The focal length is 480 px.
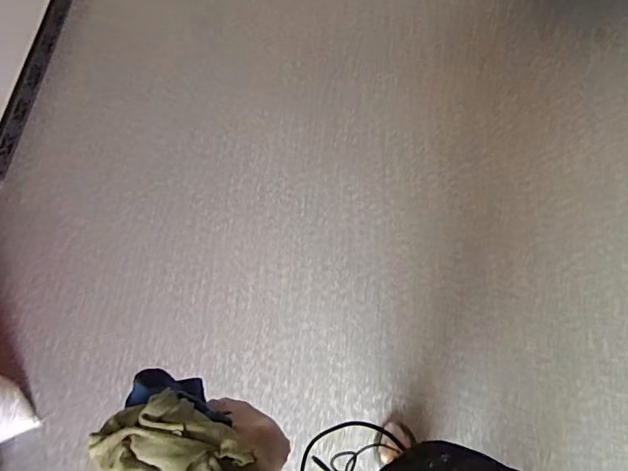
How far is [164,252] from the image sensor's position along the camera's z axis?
180.8 cm

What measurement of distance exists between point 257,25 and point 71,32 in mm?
909

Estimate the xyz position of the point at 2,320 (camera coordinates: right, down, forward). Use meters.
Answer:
(-1.204, 0.335, 1.936)

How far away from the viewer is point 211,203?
1.856m

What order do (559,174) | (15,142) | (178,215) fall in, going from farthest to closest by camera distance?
(15,142) > (178,215) > (559,174)

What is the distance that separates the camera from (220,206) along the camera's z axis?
6.018 feet

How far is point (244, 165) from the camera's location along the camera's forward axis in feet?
6.281

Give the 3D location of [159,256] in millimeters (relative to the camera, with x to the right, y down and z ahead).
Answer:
(-563, 81, 1804)

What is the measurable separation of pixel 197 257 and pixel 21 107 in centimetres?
119.5

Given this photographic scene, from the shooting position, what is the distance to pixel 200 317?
1.655 metres

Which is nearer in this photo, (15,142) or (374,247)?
(374,247)

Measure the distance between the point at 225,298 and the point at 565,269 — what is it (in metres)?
1.100

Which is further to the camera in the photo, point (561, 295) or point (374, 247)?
point (374, 247)

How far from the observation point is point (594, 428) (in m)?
1.170

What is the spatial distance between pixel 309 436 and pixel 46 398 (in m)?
0.915

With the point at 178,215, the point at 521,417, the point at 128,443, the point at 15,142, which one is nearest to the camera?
the point at 128,443

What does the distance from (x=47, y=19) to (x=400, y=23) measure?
1707 mm

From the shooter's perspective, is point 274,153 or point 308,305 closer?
point 308,305

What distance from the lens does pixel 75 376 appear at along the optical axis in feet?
5.386

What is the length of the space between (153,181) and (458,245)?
4.038 feet

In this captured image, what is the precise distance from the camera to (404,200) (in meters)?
1.639

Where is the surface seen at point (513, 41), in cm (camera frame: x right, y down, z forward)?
(74.0, -71.8, 177.4)

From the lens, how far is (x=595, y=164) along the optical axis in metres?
1.472
